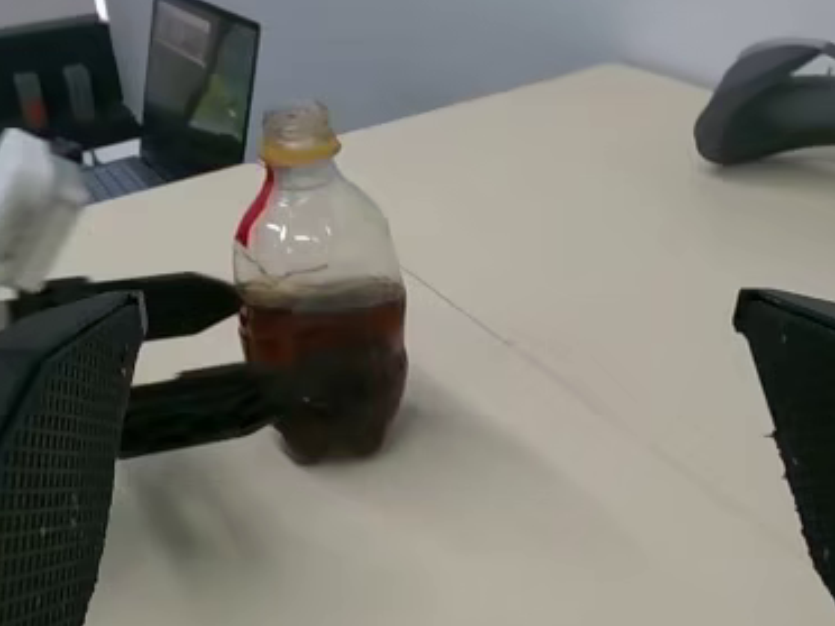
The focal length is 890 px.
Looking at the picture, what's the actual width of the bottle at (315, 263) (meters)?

0.064 m

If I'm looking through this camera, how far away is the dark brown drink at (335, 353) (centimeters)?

34.7 cm

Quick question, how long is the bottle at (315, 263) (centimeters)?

14.6 cm

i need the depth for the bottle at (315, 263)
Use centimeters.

33.7 cm

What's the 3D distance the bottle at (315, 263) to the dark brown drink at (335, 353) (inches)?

1.5 in

